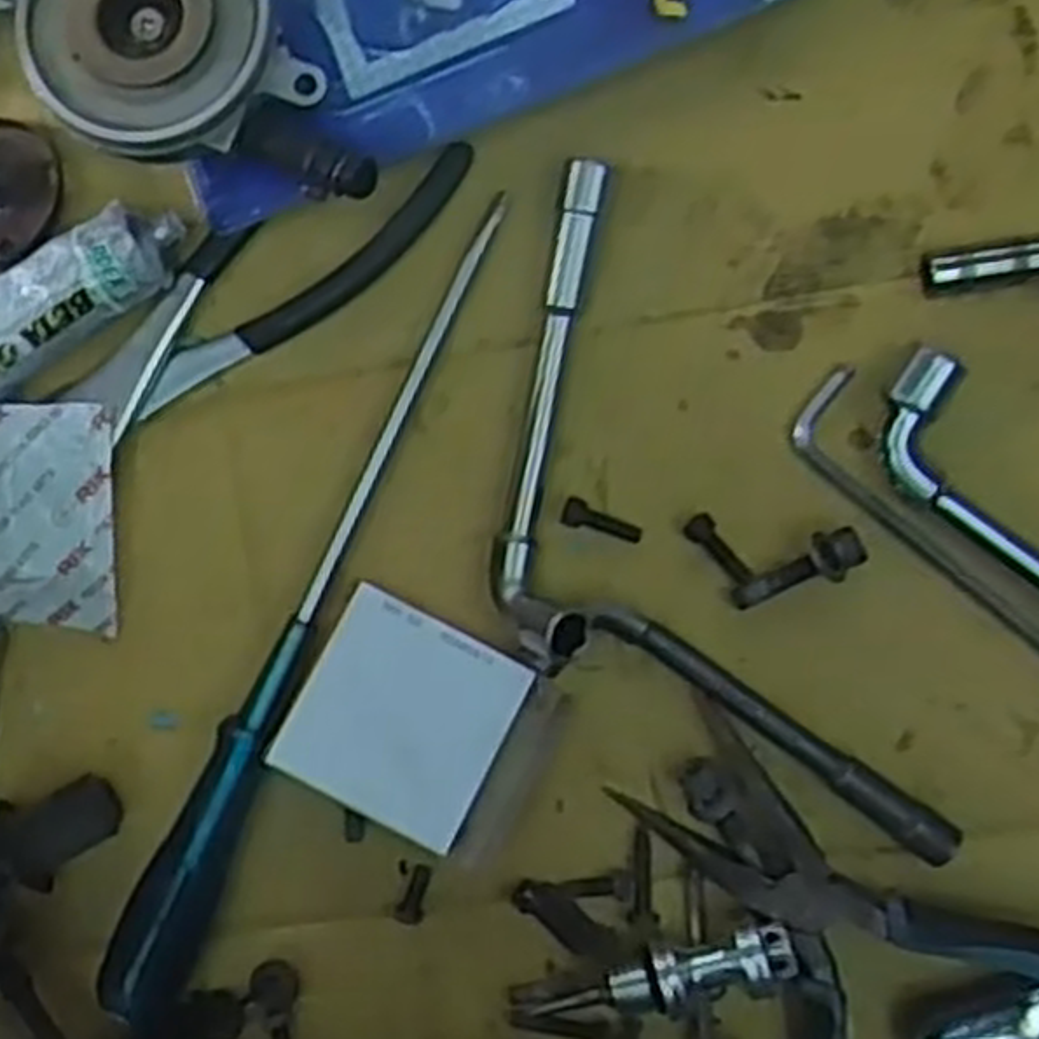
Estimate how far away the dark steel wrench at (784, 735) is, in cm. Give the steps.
Opposite edges: (606, 608), (955, 854)
Physical span parallel to the image plane ≈ 13.7 cm
Apparent span = √((955 − 606)² + (854 − 608)²) = 427 px
Focal length ≈ 1360 px
Distance = focal length × physical span ÷ apparent span = 1360 × 13.7 ÷ 427 = 43.6 cm
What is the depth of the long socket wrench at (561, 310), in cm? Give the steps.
Opposite edges: (571, 160), (548, 674)
Physical span parallel to the image plane ≈ 16.1 cm
Apparent span = √((571 − 548)² + (674 − 160)²) = 515 px
Distance = focal length × physical span ÷ apparent span = 1360 × 16.1 ÷ 515 = 42.5 cm
